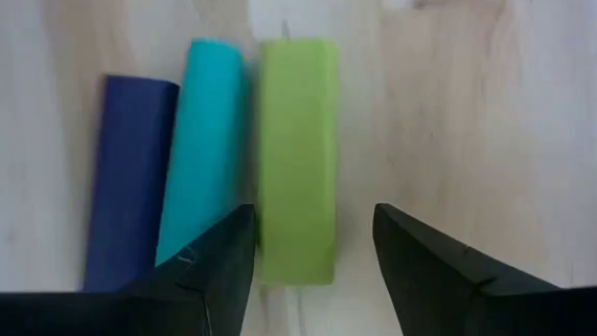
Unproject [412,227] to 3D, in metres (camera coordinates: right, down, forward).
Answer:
(0.029, 0.015, 0.088)

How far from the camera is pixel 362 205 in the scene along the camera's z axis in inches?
4.64

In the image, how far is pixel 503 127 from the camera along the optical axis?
0.383ft

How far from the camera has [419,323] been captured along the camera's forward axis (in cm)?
8.0

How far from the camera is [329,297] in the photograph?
0.118 metres

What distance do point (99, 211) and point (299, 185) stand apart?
2.47 inches

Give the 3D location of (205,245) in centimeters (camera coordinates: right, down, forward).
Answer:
(-2.1, 1.7, 7.5)

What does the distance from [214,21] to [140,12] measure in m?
0.027

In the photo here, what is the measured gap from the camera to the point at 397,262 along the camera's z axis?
8.9 cm

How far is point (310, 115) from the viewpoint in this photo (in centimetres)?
10.0

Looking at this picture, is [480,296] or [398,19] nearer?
[480,296]

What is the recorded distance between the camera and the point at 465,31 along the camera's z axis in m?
0.116

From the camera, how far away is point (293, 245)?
3.92 inches

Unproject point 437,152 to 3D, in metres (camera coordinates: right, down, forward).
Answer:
(0.048, -0.005, 0.117)

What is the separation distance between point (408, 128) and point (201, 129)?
2.71 inches

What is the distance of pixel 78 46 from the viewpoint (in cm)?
11.7

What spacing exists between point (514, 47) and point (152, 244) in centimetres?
13.7

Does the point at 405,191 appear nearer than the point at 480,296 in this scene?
No

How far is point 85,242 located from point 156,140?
0.049 m

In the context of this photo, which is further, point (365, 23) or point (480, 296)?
point (365, 23)

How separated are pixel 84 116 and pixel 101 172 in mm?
28
